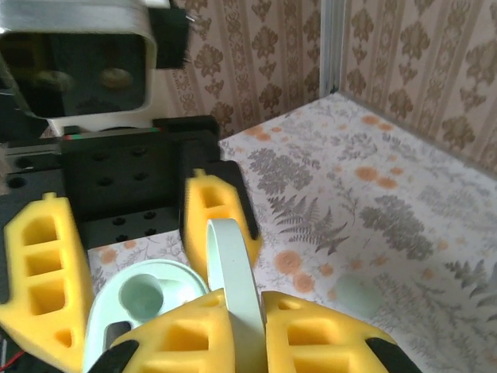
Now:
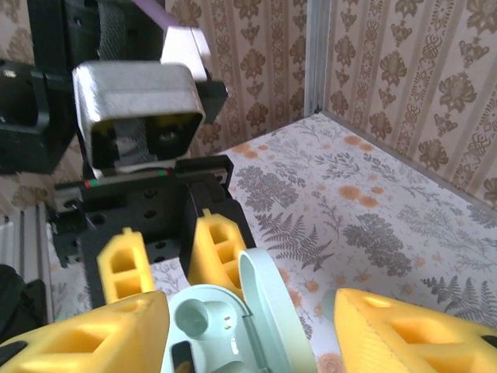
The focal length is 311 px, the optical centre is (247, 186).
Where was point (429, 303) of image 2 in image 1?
[453, 288]
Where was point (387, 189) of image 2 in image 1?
[408, 170]
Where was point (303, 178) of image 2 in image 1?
[318, 159]
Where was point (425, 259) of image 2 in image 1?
[448, 242]
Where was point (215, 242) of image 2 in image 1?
[207, 206]
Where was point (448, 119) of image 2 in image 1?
[475, 93]
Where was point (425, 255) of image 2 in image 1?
[449, 238]
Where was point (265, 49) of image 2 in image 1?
[277, 26]
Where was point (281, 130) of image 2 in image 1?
[295, 111]
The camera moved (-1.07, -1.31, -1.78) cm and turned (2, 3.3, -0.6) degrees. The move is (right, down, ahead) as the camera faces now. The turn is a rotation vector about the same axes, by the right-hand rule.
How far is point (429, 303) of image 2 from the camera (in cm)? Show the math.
In image 1: (453, 288)
Lens distortion: small
Corrected for the turn = (453, 288) rotated by (-2, -3.3, 0.6) degrees = (429, 298)
Shift in y = 298 - 303 = -5 px, too small to triangulate
Depth ≈ 43.2 cm
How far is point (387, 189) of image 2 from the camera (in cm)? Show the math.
In image 1: (408, 170)
Lens distortion: small
Corrected for the turn = (408, 170) rotated by (-2, -3.3, 0.6) degrees = (386, 183)
Shift in y = 183 - 189 = -6 px, too small to triangulate
Depth ≈ 60.6 cm
